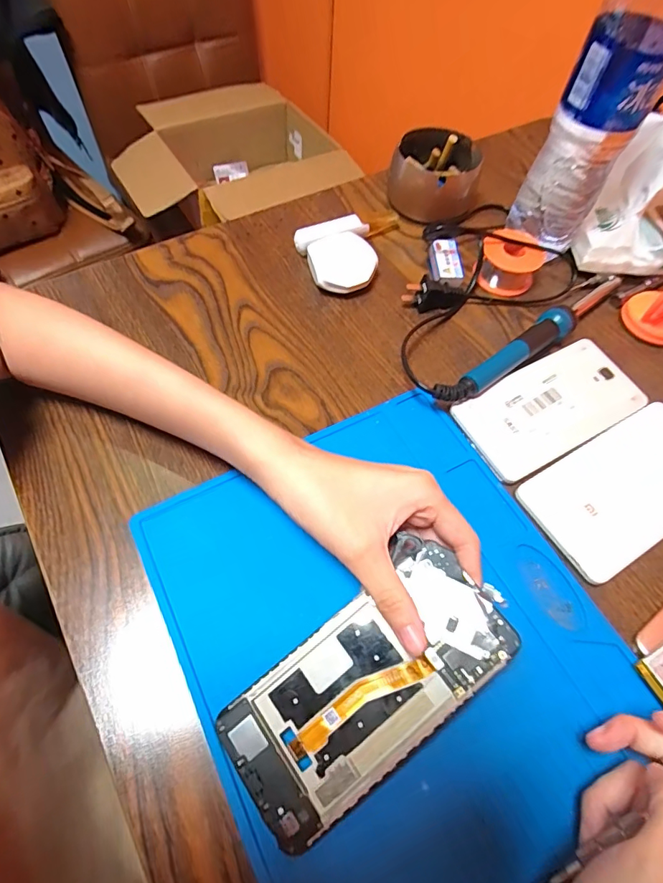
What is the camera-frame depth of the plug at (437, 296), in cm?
38.5
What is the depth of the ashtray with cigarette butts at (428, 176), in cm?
44.6
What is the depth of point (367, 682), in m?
0.227
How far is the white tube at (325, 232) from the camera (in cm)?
41.9
